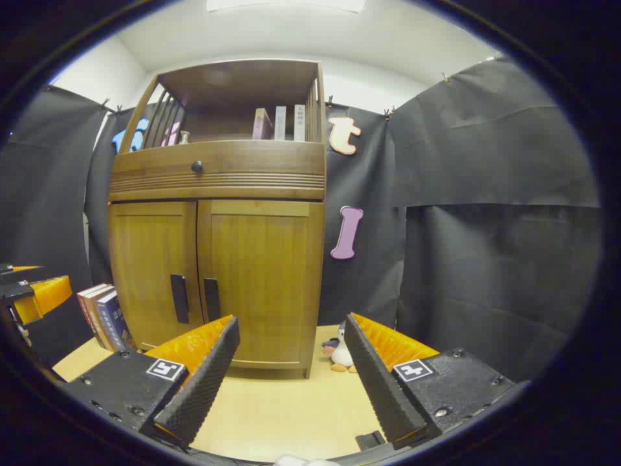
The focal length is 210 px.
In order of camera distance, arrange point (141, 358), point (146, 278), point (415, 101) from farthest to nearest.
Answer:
point (415, 101) → point (146, 278) → point (141, 358)

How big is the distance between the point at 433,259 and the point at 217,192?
2.842 feet

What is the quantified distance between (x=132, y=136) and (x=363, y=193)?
108.3 centimetres

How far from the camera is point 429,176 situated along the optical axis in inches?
32.10

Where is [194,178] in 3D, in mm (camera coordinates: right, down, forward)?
(-258, -143, 398)

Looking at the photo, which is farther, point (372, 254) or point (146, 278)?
point (372, 254)

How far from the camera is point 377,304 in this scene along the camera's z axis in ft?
3.672

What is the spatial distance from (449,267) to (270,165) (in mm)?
774

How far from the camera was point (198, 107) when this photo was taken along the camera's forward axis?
0.728m

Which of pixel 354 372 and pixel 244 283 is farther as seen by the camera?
pixel 354 372

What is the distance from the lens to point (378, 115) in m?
1.091

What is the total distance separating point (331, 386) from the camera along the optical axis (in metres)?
0.471

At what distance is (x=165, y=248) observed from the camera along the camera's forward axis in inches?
15.43

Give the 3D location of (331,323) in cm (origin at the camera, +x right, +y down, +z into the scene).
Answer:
(13.3, 59.7, 109.4)

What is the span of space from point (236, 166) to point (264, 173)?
0.067 meters

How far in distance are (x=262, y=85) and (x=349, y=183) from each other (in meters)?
0.705

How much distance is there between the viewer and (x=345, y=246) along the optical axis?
107.7 centimetres

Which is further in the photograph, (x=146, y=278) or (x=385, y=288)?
(x=385, y=288)

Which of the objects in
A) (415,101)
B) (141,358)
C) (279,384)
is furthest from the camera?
(415,101)

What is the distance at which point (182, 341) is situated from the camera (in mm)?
90

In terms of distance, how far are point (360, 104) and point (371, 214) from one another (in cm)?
83.9

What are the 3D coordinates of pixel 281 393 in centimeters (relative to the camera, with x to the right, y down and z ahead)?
(-7.1, 53.9, 42.9)

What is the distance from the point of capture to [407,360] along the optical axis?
8.1 centimetres
